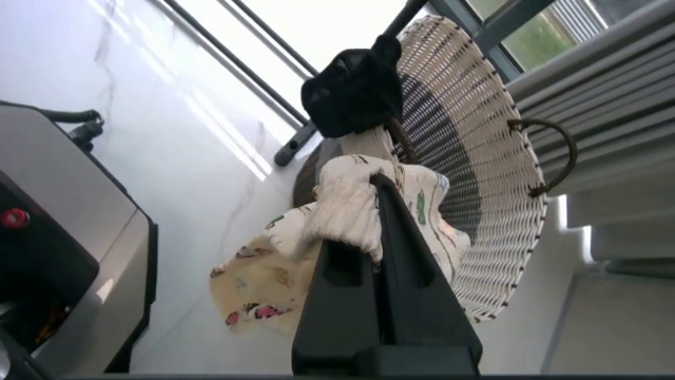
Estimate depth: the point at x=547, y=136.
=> Approx. 1.06 m.
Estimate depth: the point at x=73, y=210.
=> Approx. 0.49 m.
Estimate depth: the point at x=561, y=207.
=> Approx. 1.31 m.
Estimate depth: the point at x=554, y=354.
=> Approx. 1.14 m.
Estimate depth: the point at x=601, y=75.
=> Approx. 0.89 m.
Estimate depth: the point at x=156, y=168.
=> Approx. 0.79 m.
